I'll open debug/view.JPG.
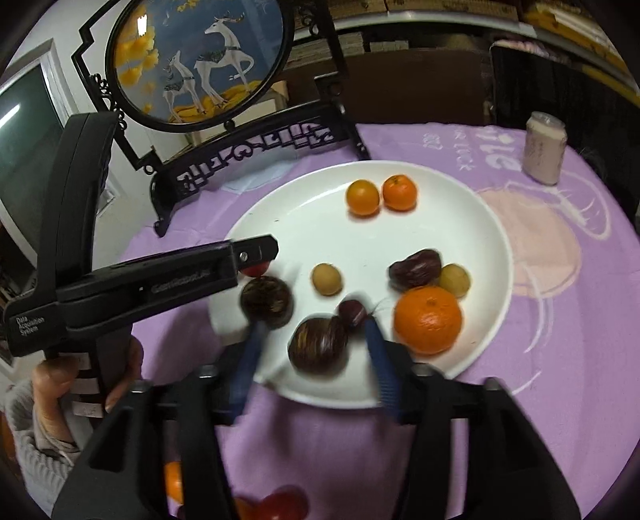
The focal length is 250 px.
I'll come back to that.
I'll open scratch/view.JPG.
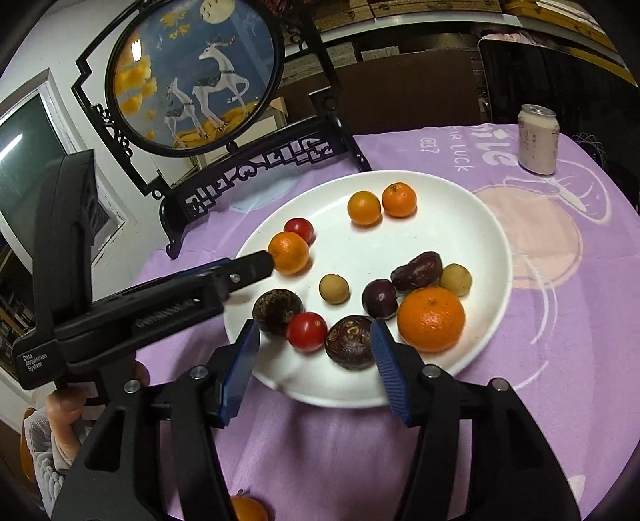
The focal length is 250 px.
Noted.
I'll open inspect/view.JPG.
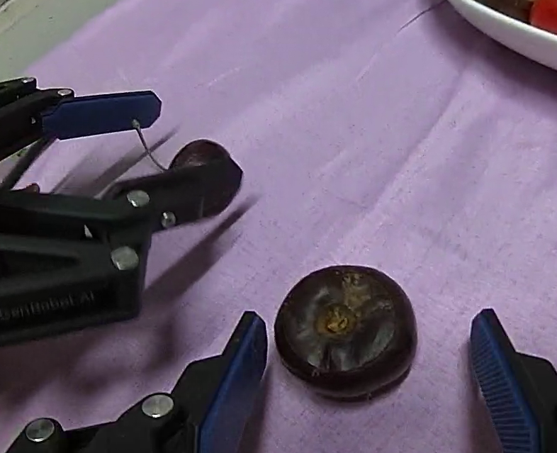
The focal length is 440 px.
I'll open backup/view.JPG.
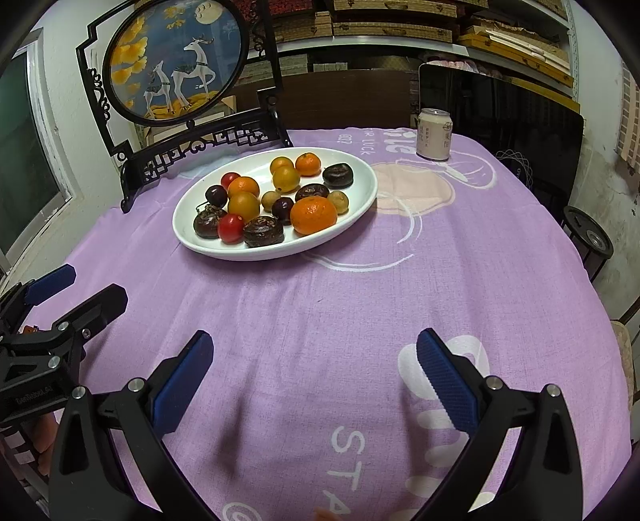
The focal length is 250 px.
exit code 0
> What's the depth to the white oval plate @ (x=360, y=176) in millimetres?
308
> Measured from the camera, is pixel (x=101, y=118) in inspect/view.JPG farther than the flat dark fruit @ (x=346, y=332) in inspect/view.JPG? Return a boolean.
true
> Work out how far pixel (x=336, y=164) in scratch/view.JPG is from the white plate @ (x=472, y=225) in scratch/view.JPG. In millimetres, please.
286
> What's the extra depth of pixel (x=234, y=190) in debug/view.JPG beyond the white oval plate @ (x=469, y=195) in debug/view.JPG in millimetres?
208
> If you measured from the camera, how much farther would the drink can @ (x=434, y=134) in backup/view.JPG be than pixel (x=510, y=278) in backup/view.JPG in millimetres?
167
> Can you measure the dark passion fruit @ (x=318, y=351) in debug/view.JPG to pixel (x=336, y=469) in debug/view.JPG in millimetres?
84
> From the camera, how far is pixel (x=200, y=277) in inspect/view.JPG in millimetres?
171
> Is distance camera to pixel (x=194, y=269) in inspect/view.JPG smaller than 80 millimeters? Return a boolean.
false
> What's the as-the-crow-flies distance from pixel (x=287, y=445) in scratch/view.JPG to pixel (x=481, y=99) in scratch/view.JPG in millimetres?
1123
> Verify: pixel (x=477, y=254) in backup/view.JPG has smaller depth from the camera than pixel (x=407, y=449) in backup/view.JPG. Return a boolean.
false
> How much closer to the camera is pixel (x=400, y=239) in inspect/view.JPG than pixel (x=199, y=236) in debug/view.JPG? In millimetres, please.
175
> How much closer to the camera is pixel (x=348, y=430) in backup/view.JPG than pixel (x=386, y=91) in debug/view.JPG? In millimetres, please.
660
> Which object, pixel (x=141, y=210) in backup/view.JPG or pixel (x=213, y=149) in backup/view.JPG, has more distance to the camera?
pixel (x=213, y=149) in backup/view.JPG
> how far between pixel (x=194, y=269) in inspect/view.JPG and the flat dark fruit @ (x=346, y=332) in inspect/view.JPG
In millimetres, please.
78
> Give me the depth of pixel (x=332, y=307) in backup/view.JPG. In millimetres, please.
196
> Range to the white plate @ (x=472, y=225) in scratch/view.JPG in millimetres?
193
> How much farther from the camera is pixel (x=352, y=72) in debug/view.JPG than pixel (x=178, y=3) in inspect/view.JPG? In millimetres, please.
411
